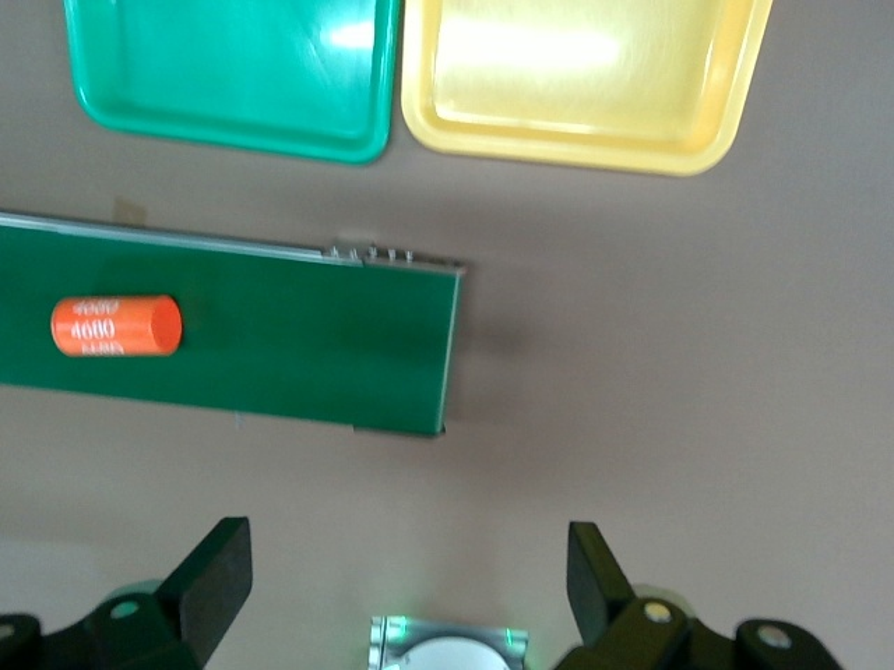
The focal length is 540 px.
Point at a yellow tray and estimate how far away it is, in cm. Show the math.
Position in the image: (587, 77)
Opposite edges: (402, 87), (749, 87)
Span in the image = 749 - 402 = 347 px
Real span ~ 26.5 cm
Distance from the camera = focal length * real span / span in the image = 540 * 26.5 / 347 = 41.2 cm
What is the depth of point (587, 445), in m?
0.562
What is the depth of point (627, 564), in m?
0.621
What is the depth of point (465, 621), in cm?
66.3
